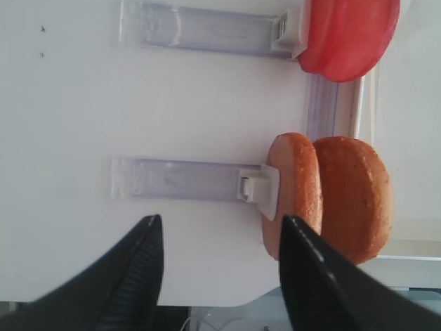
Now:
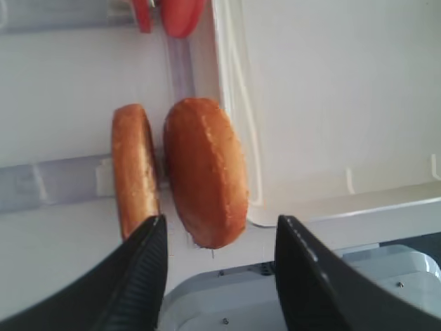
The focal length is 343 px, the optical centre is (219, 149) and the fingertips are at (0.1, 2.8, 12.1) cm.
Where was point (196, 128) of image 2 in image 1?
[355, 166]
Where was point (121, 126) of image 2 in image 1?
[302, 154]
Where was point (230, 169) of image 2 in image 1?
[384, 207]
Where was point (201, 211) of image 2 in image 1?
[335, 234]
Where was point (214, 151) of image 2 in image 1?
[373, 189]
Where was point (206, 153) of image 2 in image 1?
[362, 189]
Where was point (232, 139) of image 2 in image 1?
[387, 182]
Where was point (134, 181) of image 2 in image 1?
[311, 202]
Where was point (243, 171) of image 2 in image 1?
[392, 210]
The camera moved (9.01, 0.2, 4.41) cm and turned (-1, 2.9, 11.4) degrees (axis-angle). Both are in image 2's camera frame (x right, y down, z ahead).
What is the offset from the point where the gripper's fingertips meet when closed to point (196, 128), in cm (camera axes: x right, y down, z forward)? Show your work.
Same point in image 1: (355, 166)
Lens distortion: small
Corrected for the turn = (355, 166) rotated by (1, -2.9, -11.4) degrees = (335, 135)
Disparity in x = 335 - 196 = 139 px
Pixels from centre = 335 - 219 = 116 px
Depth = (focal length · move right - pixels from centre · move ahead) / disparity = (343 · 9.01 - 116 · 4.41) / 139 = (3090.43 - 511.56) / 139 = 2578.87 / 139 = 18.6 cm
Right of the camera = (x - centre x) · depth / focal length = (196 - 219) · 18.6 / 343 = -1.2 cm
Down from the camera = (y - centre y) · depth / focal length = (128 - 149) · 18.6 / 343 = -1.1 cm
Offset = (right, down, depth) - fingertips = (-1.2, -1.1, 18.6) - (0.1, 2.8, 12.1) = (-1.3, -3.9, 6.5) cm
Would the fingertips close on that exact spot? no
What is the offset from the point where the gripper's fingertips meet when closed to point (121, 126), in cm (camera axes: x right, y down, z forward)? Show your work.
Same point in image 1: (302, 154)
Lens distortion: small
Corrected for the turn = (302, 154) rotated by (1, -2.9, -11.4) degrees = (283, 133)
Disparity in x = 283 - 121 = 162 px
Pixels from centre = 283 - 219 = 64 px
Depth = (focal length · move right - pixels from centre · move ahead) / disparity = (343 · 9.01 - 64 · 4.41) / 162 = (3090.43 - 282.24) / 162 = 2808.19 / 162 = 17.3 cm
Right of the camera = (x - centre x) · depth / focal length = (121 - 219) · 17.3 / 343 = -4.9 cm
Down from the camera = (y - centre y) · depth / focal length = (126 - 149) · 17.3 / 343 = -1.2 cm
Offset = (right, down, depth) - fingertips = (-4.9, -1.2, 17.3) - (0.1, 2.8, 12.1) = (-5.0, -4.0, 5.2) cm
Would the fingertips close on that exact spot? no
